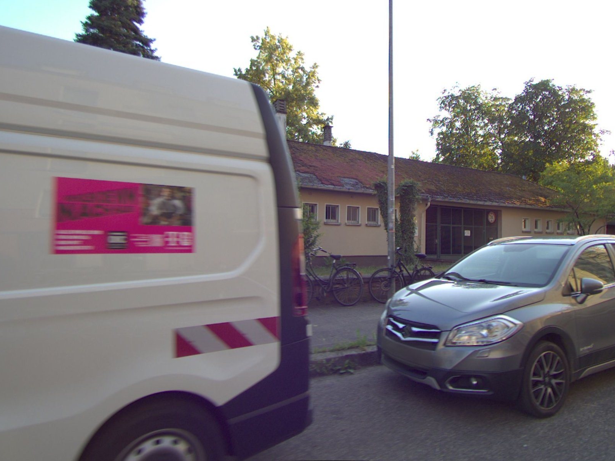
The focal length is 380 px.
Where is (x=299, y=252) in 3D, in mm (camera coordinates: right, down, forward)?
(-45, 124, 2225)

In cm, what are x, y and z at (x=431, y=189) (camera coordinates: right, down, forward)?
(642, -204, 1915)

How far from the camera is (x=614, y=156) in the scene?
2431cm

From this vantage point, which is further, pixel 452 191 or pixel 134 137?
pixel 452 191

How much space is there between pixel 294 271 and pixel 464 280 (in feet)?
8.30

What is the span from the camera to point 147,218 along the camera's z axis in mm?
1958

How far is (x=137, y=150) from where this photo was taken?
1993mm

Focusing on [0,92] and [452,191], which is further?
[452,191]

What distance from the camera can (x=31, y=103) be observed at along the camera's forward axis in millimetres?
1796

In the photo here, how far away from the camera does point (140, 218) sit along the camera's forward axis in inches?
76.7

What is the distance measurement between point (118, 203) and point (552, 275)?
11.9 ft

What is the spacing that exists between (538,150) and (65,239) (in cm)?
3481

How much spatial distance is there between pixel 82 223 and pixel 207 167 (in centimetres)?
65

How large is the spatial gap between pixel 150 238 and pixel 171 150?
474 mm

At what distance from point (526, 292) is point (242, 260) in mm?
2530

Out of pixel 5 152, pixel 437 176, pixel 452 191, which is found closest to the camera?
pixel 5 152

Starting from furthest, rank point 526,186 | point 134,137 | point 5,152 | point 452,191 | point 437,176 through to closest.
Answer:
point 526,186 → point 437,176 → point 452,191 → point 134,137 → point 5,152

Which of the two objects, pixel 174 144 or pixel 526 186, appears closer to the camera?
pixel 174 144

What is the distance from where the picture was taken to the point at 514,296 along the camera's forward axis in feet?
10.6

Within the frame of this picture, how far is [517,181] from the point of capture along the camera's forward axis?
26602mm

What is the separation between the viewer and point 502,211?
70.5ft

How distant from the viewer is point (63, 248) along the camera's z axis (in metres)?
1.75

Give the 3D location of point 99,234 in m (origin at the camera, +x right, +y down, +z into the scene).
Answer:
(-0.96, 0.02, 1.83)
